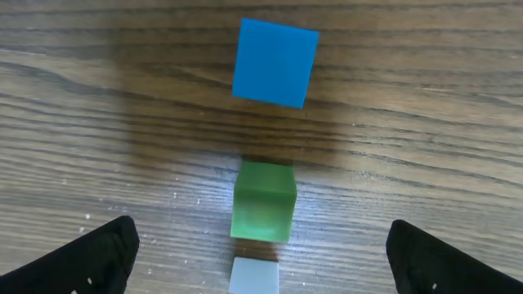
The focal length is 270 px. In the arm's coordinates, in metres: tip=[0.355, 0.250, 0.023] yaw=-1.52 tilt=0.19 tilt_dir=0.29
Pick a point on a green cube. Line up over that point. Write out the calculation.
Green cube: pixel (265, 193)
Where the gripper would land: (262, 213)
Error right in the image ≈ 0.000 m
Error up in the image ≈ 0.009 m
Image right, in the arm's axes = (cos(yaw), sin(yaw)) = (cos(-1.52), sin(-1.52)) = (0.051, -0.999)
Image up, in the arm's axes = (-sin(yaw), cos(yaw)) = (0.999, 0.051)
Move = error right × image right + error up × image up = 0.000 × (0.051, -0.999) + 0.009 × (0.999, 0.051) = (0.009, 0.000) m
Target = tip + move = (0.355, 0.250) + (0.009, 0.000) = (0.364, 0.250) m
Distance to move = √(0.009² + 0.000²) = 0.009 m
Lined up before the move (within 0.02 m)? 0.009 < 0.02, so yes
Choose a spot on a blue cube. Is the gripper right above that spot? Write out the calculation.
Blue cube: pixel (276, 46)
Where the gripper would land: (262, 213)
Error right in the image ≈ 0.003 m
Error up in the image ≈ 0.065 m
Image right, in the arm's axes = (cos(yaw), sin(yaw)) = (cos(-1.52), sin(-1.52)) = (0.051, -0.999)
Image up, in the arm's axes = (-sin(yaw), cos(yaw)) = (0.999, 0.051)
Move = error right × image right + error up × image up = 0.003 × (0.051, -0.999) + 0.065 × (0.999, 0.051) = (0.065, 0.000) m
Target = tip + move = (0.355, 0.250) + (0.065, 0.000) = (0.420, 0.250) m
Distance to move = √(0.065² + 0.000²) = 0.065 m
Lined up (within 0.02 m)? 0.065 ≥ 0.02, so no
